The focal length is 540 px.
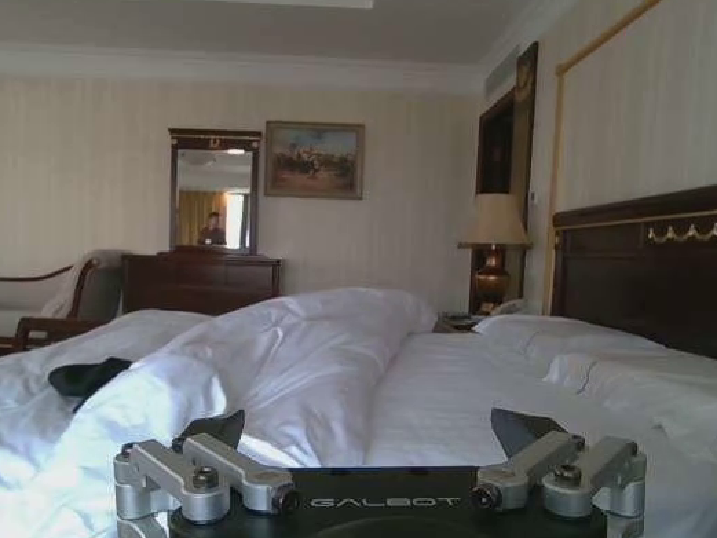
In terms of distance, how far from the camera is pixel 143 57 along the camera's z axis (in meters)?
4.323

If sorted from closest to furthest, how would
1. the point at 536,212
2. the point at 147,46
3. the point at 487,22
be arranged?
1. the point at 536,212
2. the point at 487,22
3. the point at 147,46

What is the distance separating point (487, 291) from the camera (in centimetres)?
322.7

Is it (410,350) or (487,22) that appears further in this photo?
(487,22)

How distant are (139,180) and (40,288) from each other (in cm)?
116.4

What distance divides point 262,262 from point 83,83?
2083 millimetres

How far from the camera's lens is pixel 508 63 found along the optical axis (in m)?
3.882

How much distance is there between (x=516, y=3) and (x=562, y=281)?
1.808 metres

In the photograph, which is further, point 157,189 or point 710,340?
point 157,189

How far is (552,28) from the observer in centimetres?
315.3

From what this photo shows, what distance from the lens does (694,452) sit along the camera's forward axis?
102.8 cm

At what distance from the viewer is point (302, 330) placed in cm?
123.1

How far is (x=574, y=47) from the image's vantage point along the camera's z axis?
2.853 m

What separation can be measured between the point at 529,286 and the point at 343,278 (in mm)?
1652

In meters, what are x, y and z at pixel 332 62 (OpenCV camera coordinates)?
(-0.212, -1.653, 4.427)

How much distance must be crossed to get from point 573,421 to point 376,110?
142.91 inches

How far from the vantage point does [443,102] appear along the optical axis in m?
4.498

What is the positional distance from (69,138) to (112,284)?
4.182 feet

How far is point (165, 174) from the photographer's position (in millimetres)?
4366

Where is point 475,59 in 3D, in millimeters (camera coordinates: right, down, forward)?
(908, -1625, 4329)

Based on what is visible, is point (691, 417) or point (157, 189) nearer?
point (691, 417)

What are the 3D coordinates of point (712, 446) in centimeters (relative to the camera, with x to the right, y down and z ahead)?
(67.0, 33.7, 102.8)

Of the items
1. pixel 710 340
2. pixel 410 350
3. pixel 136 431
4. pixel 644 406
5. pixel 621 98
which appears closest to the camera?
pixel 136 431
